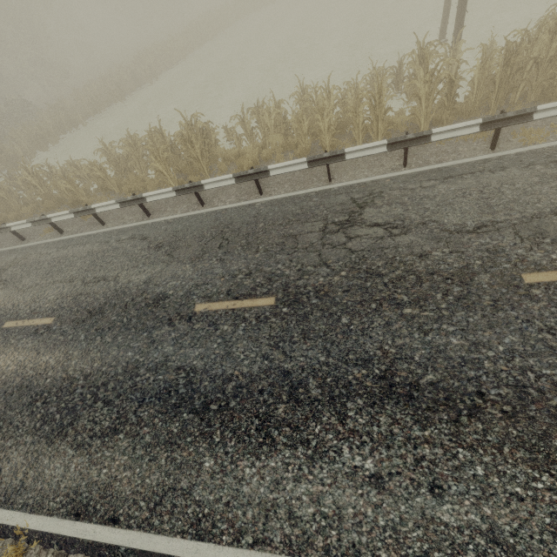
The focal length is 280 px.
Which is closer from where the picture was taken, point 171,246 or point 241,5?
point 171,246

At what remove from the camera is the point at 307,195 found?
7.48 metres

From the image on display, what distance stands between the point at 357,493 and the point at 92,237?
10.2 meters

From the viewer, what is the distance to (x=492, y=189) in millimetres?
5746

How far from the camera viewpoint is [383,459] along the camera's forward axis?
3527 mm

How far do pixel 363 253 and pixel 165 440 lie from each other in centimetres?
480

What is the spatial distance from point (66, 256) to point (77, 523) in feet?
24.8

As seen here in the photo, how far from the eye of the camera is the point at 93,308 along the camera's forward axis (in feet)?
22.5

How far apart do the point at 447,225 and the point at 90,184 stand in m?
14.5

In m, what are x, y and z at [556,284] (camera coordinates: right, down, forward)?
(4.18, 0.08, 4.18)

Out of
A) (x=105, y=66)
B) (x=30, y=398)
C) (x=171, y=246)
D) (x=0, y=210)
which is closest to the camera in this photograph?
(x=30, y=398)

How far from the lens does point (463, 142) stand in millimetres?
7309

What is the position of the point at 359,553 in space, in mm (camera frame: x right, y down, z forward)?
(901, 3073, 3117)

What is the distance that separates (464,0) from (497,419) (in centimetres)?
1244

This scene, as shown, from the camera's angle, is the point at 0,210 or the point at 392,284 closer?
the point at 392,284

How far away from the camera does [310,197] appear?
291 inches

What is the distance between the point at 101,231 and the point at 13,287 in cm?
300

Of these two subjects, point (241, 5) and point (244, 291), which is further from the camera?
point (241, 5)

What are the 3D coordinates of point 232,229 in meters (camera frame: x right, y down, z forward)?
(-1.21, -1.30, 7.38)

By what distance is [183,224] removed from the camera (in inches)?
325

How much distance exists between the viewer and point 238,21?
3344 centimetres

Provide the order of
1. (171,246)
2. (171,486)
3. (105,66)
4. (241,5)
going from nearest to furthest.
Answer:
1. (171,486)
2. (171,246)
3. (241,5)
4. (105,66)
